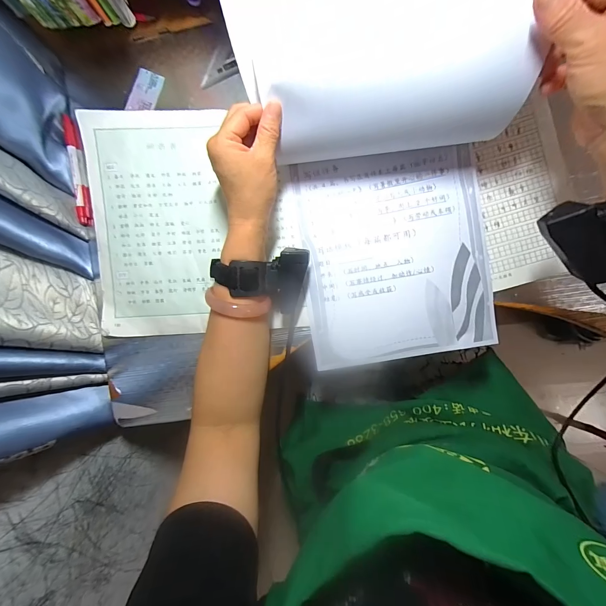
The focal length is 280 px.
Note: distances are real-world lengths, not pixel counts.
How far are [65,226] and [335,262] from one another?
0.322m

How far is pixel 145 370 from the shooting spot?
0.369 meters

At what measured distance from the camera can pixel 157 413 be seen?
0.366 meters

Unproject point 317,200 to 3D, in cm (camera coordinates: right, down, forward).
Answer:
(1.8, -12.3, 34.0)

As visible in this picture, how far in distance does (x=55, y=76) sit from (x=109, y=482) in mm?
536

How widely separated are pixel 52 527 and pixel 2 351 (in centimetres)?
21.3

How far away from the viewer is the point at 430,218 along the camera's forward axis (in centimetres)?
32.3

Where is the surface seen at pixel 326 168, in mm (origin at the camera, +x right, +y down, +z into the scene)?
(28, -159, 339)

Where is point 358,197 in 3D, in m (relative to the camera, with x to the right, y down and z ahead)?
(0.065, -0.124, 0.335)

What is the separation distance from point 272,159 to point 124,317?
25.6 centimetres

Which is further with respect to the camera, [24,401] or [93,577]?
[93,577]

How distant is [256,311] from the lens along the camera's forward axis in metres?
0.296

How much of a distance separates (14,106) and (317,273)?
34.8 centimetres

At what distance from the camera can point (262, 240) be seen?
0.288 meters

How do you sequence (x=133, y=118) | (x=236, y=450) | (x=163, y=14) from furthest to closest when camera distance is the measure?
(x=163, y=14), (x=133, y=118), (x=236, y=450)

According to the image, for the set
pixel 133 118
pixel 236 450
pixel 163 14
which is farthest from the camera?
pixel 163 14

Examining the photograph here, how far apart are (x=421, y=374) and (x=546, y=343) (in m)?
0.673

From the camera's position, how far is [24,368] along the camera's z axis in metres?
0.254

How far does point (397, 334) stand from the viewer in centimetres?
33.6

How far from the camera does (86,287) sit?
0.363 meters

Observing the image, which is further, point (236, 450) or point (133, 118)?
point (133, 118)

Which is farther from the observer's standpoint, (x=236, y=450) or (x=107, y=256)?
(x=107, y=256)

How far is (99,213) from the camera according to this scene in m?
0.338
